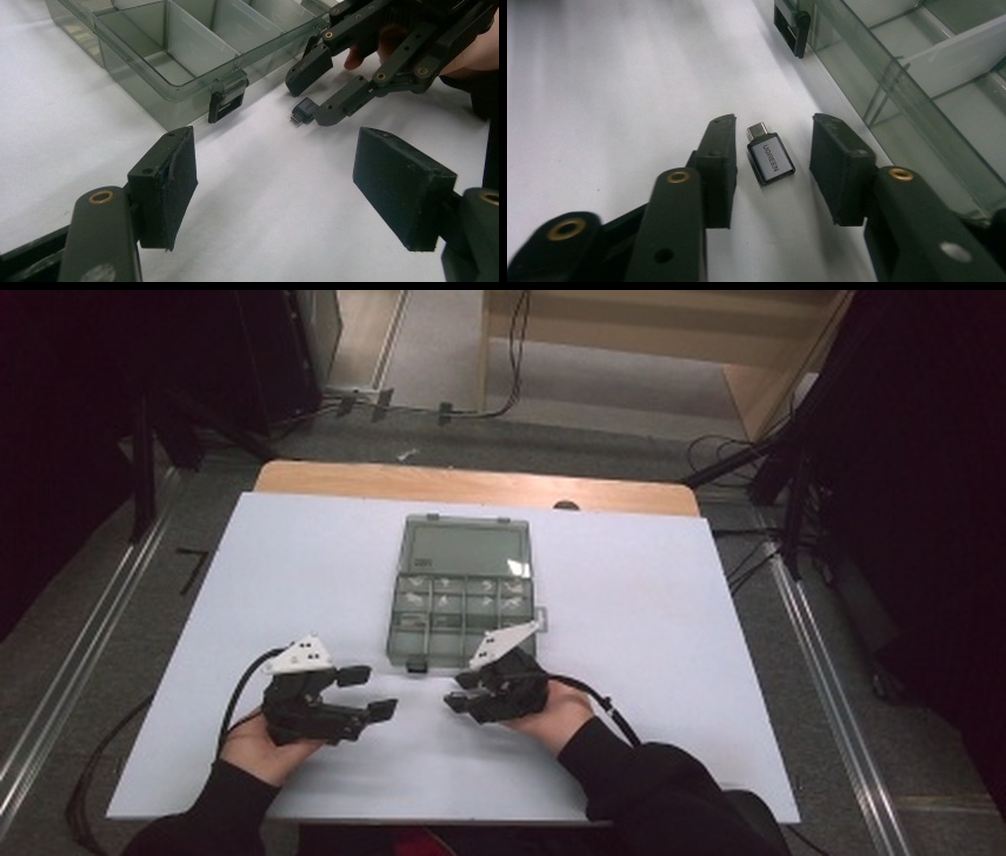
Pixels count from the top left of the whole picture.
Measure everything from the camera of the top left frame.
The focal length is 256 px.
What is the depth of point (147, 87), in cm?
13.7
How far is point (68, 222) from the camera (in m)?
0.11
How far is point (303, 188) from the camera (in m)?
0.16
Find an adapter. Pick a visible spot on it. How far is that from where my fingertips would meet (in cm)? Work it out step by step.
Where the fingertips would meet: pixel (272, 145), depth ~ 11.2 cm
Adapter: pixel (303, 111), depth ~ 18.9 cm
Forward = object depth - fingertip depth = 18.9 - 11.2 = 7.7 cm
Right of the fingertips ~ 3.0 cm
Down from the fingertips ~ -2.4 cm
Straight-line distance = sqrt(forward**2 + right**2 + down**2) = sqrt(7.7**2 + 3.0**2 + (-2.4)**2) = 8.6 cm
